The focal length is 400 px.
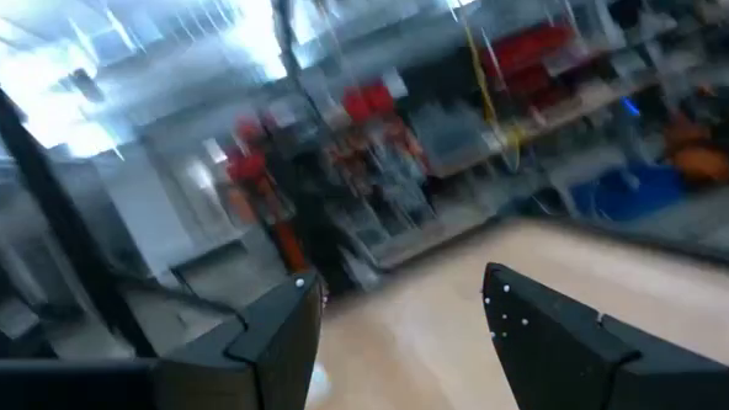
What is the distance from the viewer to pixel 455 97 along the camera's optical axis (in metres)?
3.500

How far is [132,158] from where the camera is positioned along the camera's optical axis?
3.332m

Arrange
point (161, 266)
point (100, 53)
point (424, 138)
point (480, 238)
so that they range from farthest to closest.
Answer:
point (161, 266)
point (100, 53)
point (424, 138)
point (480, 238)

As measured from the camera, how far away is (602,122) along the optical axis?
3.410m

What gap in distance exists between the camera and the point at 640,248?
480 mm

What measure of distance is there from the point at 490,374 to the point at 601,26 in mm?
4035

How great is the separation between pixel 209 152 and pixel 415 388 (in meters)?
3.342

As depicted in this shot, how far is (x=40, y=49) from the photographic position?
283.2 centimetres

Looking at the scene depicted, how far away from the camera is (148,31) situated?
3.104 meters

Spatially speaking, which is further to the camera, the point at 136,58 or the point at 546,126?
the point at 136,58

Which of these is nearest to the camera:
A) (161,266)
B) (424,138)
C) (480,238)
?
(480,238)

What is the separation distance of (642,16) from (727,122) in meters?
1.704

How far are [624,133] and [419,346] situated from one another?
3020 mm

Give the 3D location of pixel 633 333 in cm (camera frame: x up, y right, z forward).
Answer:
(-2.2, 4.6, 6.6)

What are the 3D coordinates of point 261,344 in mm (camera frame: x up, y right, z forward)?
(-22, -16, 62)

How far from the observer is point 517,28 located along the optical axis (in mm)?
3481

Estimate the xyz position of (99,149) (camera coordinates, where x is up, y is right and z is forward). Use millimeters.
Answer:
(447, -2149, 3202)

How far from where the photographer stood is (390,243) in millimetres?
2274

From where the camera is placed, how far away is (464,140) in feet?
7.407

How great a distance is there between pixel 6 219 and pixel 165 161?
1.458 m

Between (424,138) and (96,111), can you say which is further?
(96,111)

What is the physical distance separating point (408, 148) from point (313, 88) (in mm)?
1456
